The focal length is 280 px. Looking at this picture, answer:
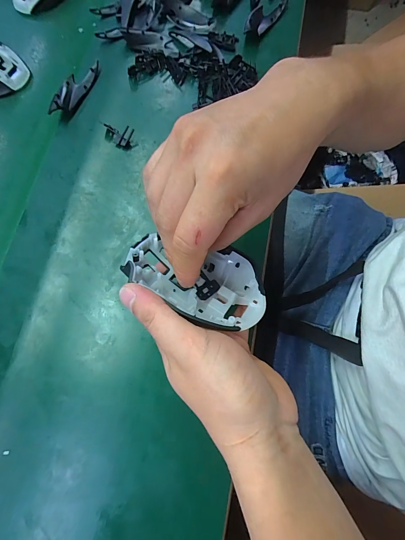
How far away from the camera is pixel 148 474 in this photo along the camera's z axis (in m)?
0.275

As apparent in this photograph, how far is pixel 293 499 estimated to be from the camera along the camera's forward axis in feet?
0.510

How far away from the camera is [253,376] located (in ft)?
0.553

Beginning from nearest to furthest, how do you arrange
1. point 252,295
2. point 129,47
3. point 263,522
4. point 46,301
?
point 263,522, point 252,295, point 46,301, point 129,47

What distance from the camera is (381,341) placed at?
287 millimetres

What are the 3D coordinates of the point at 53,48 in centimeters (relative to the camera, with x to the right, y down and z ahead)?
(-21.6, -32.1, 41.2)

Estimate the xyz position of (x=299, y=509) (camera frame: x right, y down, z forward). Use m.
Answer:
(0.053, 0.131, 0.155)

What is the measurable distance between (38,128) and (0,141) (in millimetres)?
53

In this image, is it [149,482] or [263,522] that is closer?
[263,522]

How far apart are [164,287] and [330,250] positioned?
271 mm

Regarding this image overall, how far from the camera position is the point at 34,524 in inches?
10.37

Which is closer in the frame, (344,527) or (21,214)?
(344,527)

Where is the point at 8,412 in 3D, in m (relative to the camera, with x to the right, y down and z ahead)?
(-0.195, 0.143, 0.285)

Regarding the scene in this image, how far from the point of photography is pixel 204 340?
0.172 m

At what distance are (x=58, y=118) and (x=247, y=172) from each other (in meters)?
0.333

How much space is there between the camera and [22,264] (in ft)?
1.064

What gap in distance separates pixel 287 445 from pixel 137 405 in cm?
17.7

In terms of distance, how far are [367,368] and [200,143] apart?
0.280 meters

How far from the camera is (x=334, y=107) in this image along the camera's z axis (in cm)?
18.4

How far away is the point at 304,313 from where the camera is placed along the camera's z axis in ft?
1.297

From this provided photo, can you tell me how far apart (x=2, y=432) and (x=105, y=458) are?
0.349 ft

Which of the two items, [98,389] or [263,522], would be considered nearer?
[263,522]

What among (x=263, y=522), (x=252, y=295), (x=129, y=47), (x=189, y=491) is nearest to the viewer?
(x=263, y=522)
